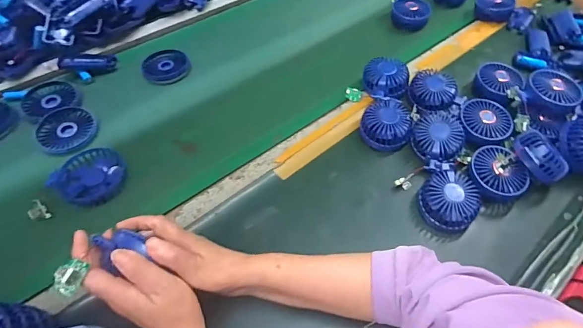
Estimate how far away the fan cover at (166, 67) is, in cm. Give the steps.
Opposite edges: (141, 67), (191, 67)
True size ≈ 10.1 cm
Size in pixels = 191 - 141 = 50 px
Focal length ≈ 380 px
Depth = focal length · true size / size in pixels = 380 · 10.1 / 50 = 76.8 cm
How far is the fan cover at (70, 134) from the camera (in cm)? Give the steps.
Opposite edges: (35, 131), (98, 131)
True size ≈ 10.8 cm
Size in pixels = 98 - 35 = 63 px
Depth = focal length · true size / size in pixels = 380 · 10.8 / 63 = 65.1 cm
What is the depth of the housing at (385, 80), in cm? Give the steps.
Opposite edges: (362, 77), (409, 77)
True size ≈ 9.0 cm
Size in pixels = 409 - 362 = 47 px
Depth = focal length · true size / size in pixels = 380 · 9.0 / 47 = 72.8 cm
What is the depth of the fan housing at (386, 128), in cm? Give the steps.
Opposite edges: (386, 98), (386, 152)
True size ≈ 9.5 cm
Size in pixels = 152 - 98 = 54 px
Depth = focal length · true size / size in pixels = 380 · 9.5 / 54 = 66.9 cm
